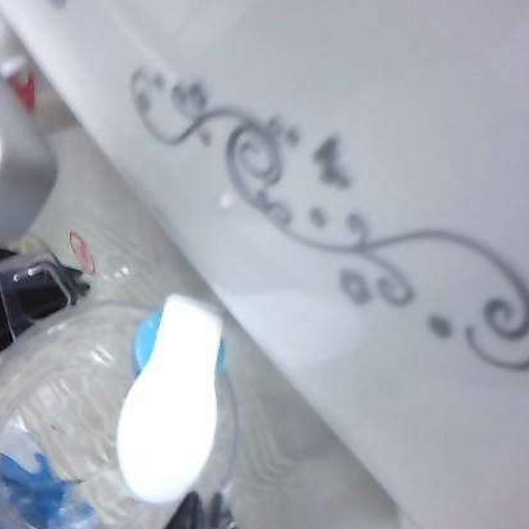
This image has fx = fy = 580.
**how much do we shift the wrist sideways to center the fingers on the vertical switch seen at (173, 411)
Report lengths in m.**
left by 0.009 m

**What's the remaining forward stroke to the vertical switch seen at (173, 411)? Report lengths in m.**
0.027 m

